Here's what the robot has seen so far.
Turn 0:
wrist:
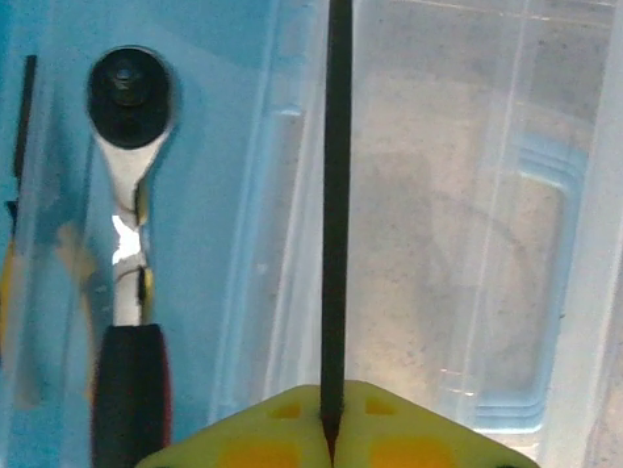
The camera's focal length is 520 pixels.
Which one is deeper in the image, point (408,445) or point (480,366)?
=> point (480,366)
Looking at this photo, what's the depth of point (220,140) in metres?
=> 0.235 metres
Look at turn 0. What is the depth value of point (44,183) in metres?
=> 0.245 metres
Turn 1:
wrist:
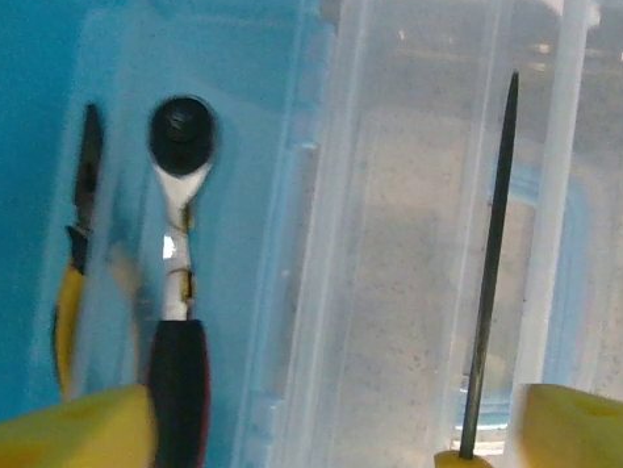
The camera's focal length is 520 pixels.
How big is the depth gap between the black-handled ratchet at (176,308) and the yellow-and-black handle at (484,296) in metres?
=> 0.044 metres
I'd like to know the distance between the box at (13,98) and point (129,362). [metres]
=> 0.146 metres
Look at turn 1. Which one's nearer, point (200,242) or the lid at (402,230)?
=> point (200,242)
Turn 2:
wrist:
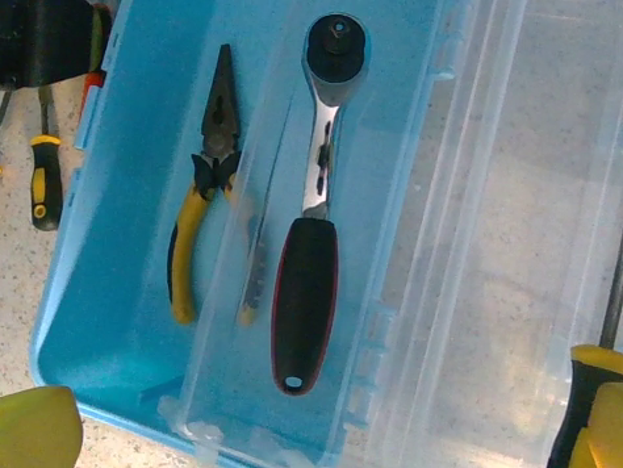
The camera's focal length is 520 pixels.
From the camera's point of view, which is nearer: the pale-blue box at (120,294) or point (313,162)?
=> point (313,162)
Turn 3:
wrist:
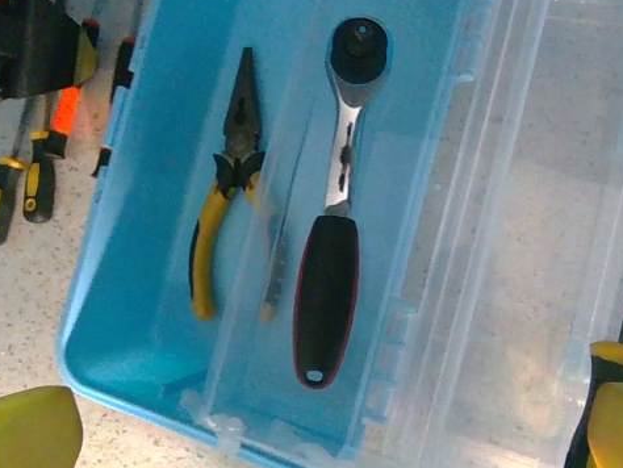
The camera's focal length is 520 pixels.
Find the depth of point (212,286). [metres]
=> 0.304 metres
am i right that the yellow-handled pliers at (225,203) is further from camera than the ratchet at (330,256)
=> yes
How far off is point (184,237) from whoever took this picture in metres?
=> 0.313 metres
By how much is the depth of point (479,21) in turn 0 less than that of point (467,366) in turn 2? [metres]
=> 0.044 metres
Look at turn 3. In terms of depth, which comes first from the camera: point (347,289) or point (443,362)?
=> point (347,289)
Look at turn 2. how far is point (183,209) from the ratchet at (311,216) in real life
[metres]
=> 0.118 metres
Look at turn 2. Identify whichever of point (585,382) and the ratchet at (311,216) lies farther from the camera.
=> the ratchet at (311,216)
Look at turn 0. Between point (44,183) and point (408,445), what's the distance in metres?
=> 0.229 metres
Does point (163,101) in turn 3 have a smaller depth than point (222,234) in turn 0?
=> no
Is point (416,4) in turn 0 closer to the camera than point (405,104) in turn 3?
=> yes
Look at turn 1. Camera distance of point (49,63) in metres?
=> 0.270 metres
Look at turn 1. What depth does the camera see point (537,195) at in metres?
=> 0.252 metres
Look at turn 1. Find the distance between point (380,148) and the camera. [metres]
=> 0.265 metres
